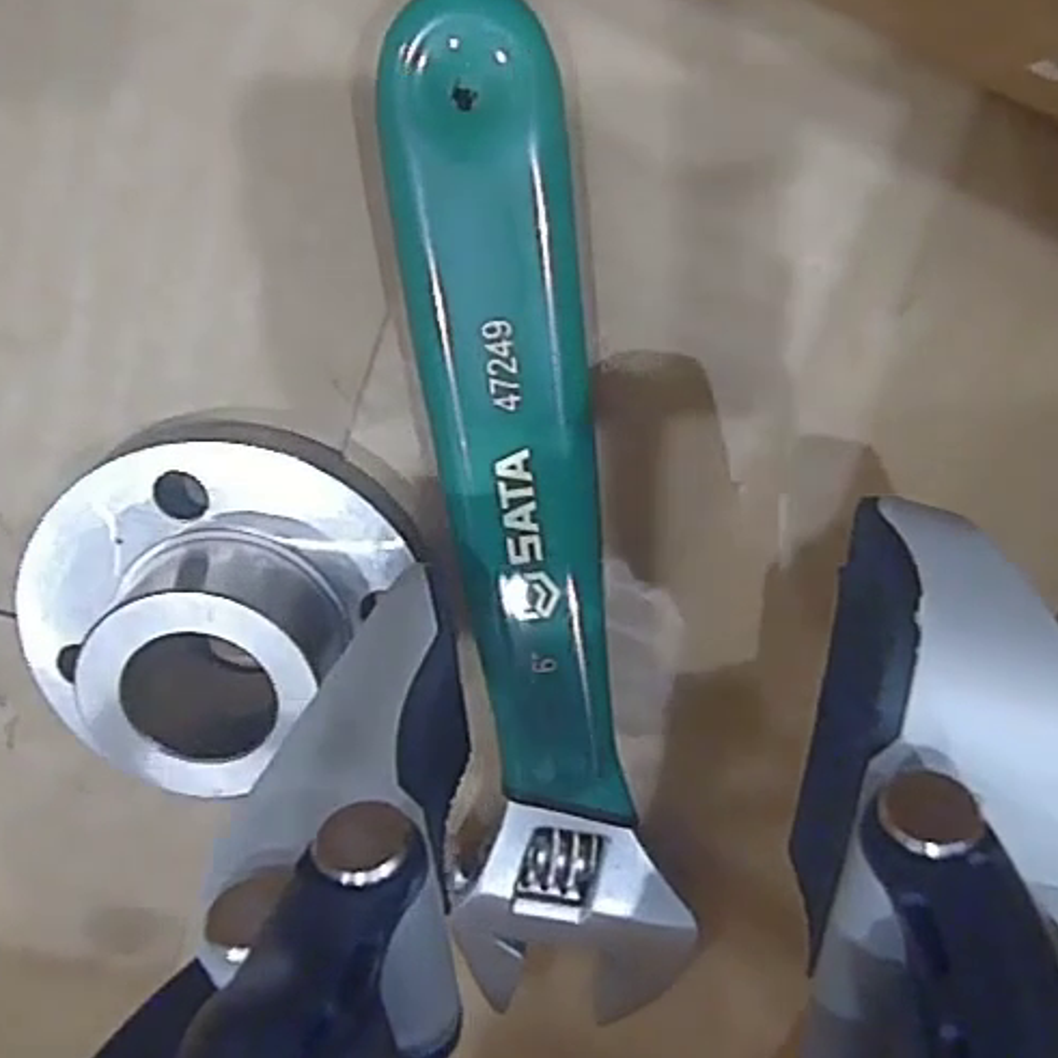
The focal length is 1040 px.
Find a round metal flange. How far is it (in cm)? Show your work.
Location: (192, 587)
Opposite edges: (84, 741), (299, 437)
Span in the image = √((299 - 84)² + (741 - 437)²) = 372 px
Real span ≈ 4.8 cm
Distance = focal length · real span / span in the image = 1040 · 4.8 / 372 = 13.4 cm
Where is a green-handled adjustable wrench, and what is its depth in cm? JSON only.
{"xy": [470, 89], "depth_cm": 11.3}
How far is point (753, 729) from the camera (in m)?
0.166
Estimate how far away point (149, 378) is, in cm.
13.0
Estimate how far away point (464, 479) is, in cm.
13.1
